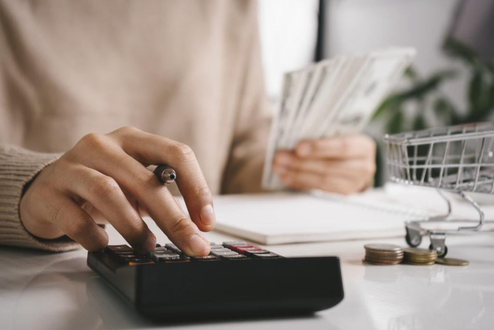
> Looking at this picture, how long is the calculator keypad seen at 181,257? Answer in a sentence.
The object referred to as the calculator keypad seen at 181,257 is roughly 9.8 cm long.
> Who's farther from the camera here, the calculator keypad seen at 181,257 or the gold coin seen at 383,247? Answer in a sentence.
Of the calculator keypad seen at 181,257 and the gold coin seen at 383,247, the camera is farther from the gold coin.
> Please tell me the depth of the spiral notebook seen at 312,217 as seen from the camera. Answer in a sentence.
The range from the camera to the spiral notebook seen at 312,217 is 56.6 cm.
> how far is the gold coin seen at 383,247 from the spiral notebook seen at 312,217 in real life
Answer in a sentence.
The segment joining the spiral notebook seen at 312,217 and the gold coin seen at 383,247 has a length of 13.3 cm.
